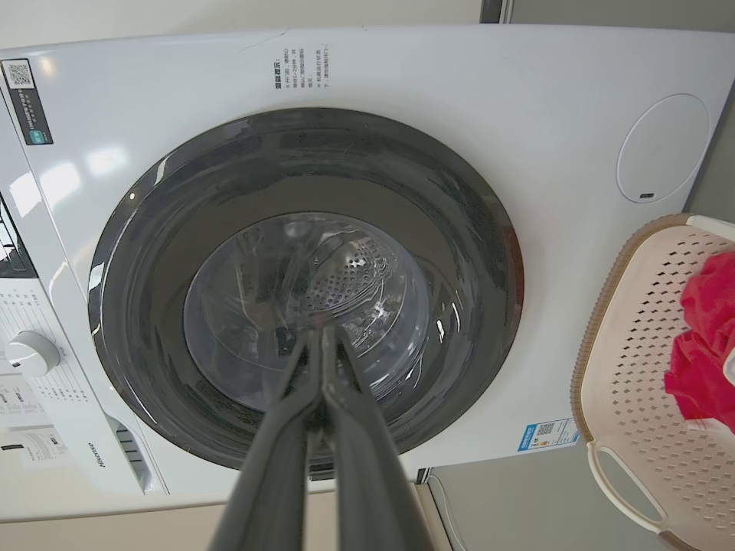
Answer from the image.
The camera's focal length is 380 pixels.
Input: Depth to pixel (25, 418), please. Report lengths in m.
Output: 0.510 meters.
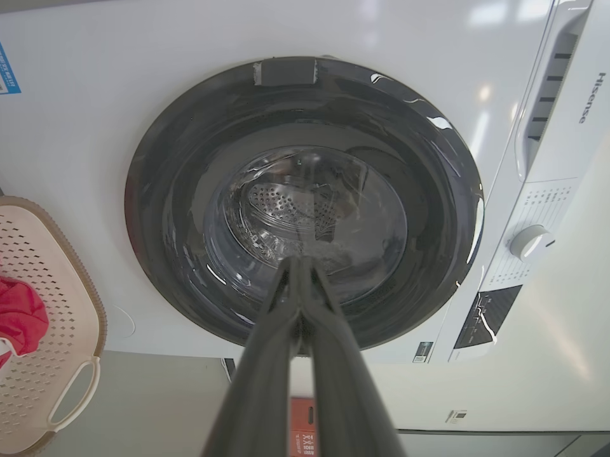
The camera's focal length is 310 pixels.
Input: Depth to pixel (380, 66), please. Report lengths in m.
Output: 0.336 meters.
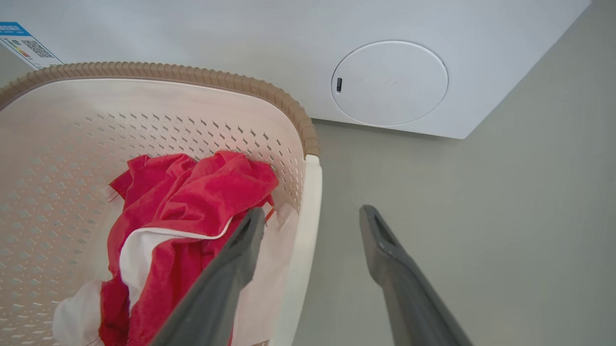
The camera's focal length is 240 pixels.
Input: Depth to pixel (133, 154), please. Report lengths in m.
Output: 0.242 meters.
